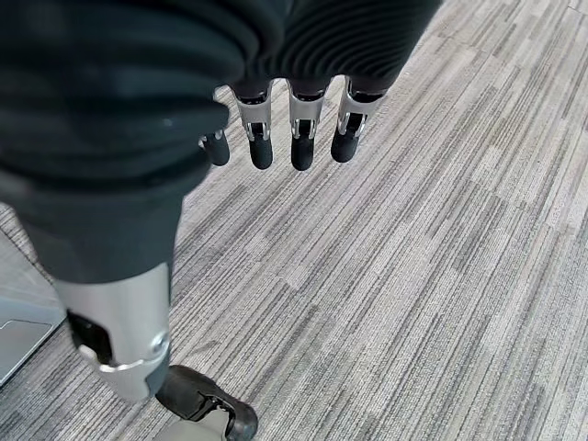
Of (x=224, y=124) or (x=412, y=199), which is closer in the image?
(x=224, y=124)

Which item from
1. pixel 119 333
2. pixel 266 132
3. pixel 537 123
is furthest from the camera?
pixel 537 123

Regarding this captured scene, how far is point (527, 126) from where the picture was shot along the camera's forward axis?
0.701 m

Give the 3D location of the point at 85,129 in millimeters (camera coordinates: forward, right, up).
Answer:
(41, -27, 15)

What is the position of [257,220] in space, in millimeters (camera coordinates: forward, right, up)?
(595, -47, 27)

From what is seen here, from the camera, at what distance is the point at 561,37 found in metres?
0.816

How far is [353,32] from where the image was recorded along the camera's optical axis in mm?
79

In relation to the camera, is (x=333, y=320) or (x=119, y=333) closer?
(x=119, y=333)

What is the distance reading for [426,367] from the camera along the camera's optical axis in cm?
51.5

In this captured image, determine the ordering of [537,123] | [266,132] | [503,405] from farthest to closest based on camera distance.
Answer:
1. [537,123]
2. [503,405]
3. [266,132]

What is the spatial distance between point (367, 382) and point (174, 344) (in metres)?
0.341

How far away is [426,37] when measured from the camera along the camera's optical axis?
2.658 feet

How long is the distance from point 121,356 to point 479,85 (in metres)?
0.958

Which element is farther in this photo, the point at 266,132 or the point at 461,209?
the point at 461,209

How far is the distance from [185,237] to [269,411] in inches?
13.74

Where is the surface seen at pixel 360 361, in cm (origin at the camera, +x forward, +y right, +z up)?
(51.3, 14.1, -22.5)

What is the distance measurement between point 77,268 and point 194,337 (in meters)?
0.506

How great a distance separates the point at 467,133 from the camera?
691mm

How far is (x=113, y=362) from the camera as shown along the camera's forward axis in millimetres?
76

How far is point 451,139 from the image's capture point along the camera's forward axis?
68.5 cm

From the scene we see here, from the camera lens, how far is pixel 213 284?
0.546 meters

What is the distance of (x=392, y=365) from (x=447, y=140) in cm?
52.1

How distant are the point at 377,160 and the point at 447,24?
0.533 metres
